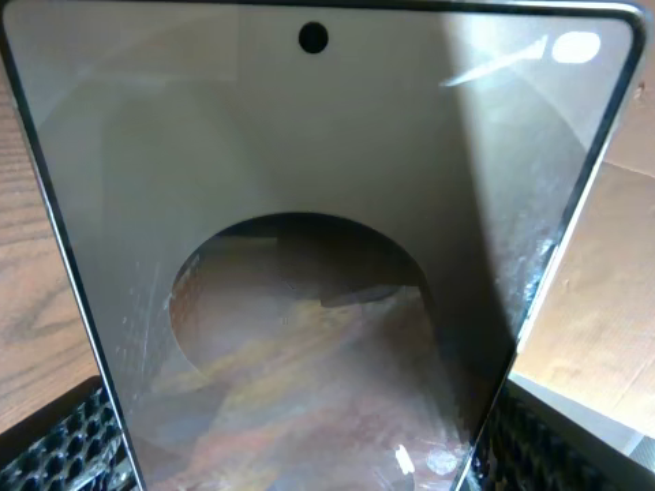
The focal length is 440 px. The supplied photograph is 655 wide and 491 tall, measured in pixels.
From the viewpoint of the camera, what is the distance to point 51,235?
230mm

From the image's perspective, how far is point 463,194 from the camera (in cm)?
6.6

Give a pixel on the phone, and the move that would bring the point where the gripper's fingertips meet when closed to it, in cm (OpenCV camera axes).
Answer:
(310,274), offset (0.4, -2.9, -2.0)

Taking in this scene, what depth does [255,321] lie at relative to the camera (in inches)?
3.10

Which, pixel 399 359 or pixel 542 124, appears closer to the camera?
pixel 542 124

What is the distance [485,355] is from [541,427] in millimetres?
14

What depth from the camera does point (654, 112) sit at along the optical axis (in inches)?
27.78

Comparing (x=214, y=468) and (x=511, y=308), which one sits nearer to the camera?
(x=511, y=308)

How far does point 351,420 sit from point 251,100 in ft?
0.22

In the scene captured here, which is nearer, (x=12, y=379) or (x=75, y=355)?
(x=12, y=379)

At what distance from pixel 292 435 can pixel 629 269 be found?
2.762ft

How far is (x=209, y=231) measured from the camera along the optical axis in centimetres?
6.9

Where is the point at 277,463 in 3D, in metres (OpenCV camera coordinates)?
(-0.011, 0.049, 0.099)

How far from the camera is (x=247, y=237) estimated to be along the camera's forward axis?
0.230 ft

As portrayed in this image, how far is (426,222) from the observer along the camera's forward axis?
0.07 m

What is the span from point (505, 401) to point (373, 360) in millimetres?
25

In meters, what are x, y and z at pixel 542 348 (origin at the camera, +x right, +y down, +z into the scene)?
(0.397, 0.191, 0.844)

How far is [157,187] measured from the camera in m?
0.06
